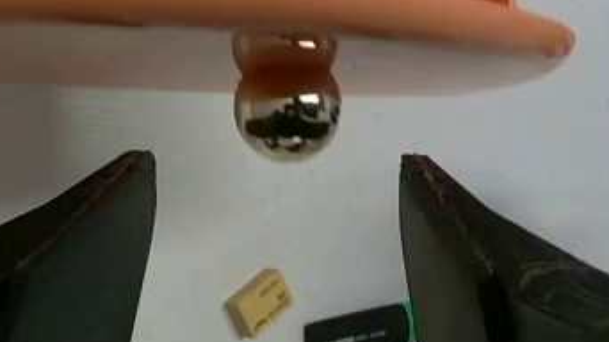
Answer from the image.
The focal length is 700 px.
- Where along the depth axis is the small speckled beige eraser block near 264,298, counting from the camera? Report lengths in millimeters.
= 373
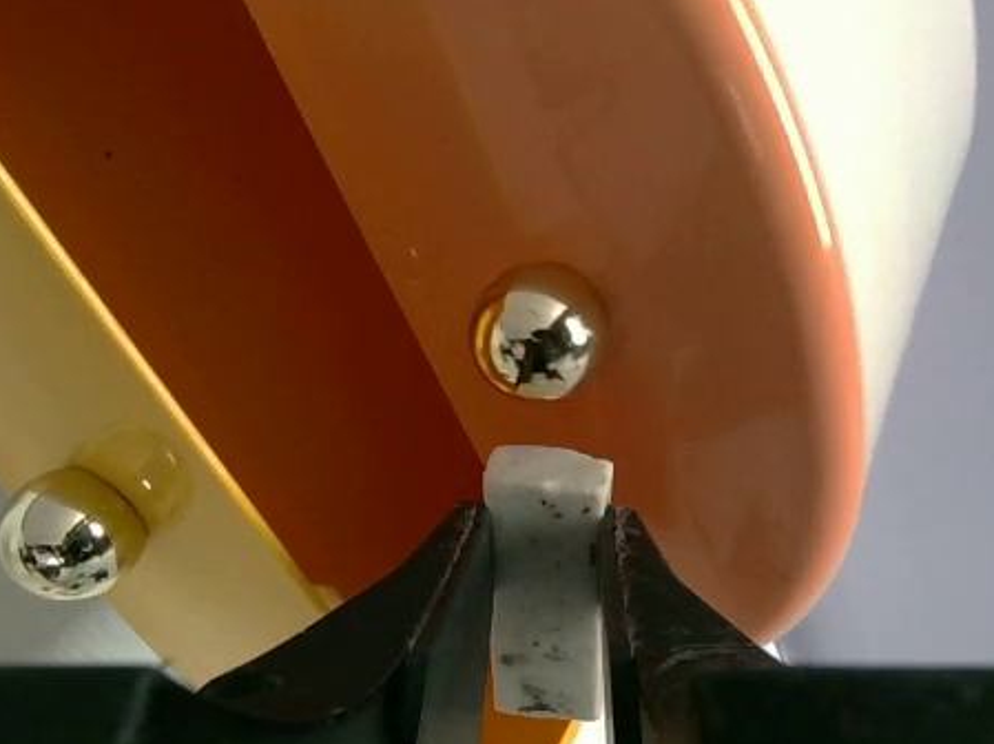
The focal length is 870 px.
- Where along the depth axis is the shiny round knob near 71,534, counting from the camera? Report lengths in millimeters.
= 145
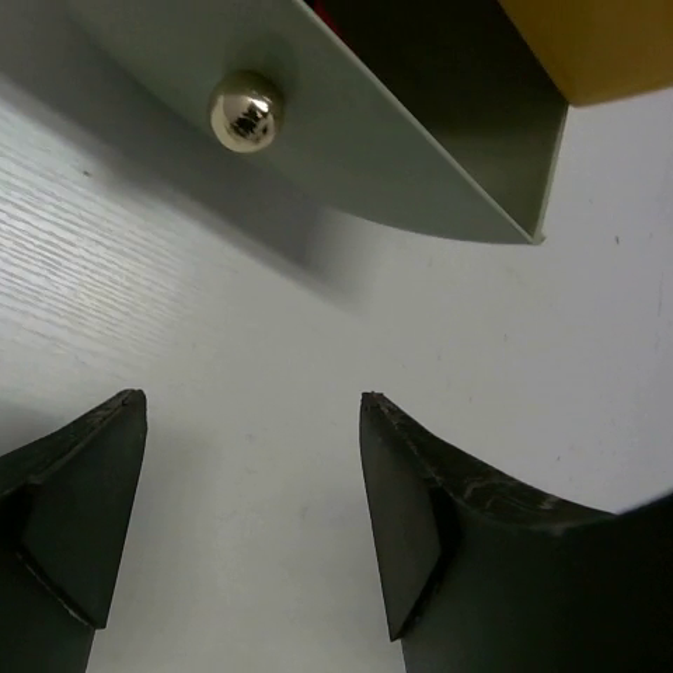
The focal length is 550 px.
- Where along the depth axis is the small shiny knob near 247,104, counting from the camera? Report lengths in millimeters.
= 159
